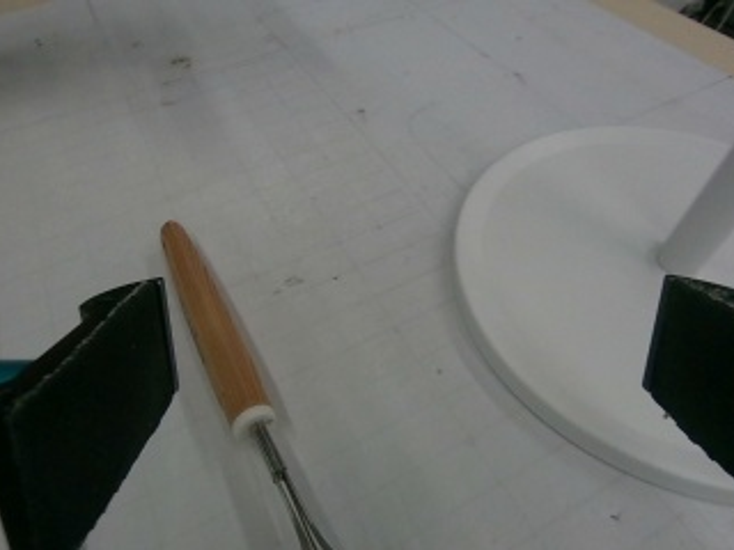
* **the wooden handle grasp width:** 18 millimeters
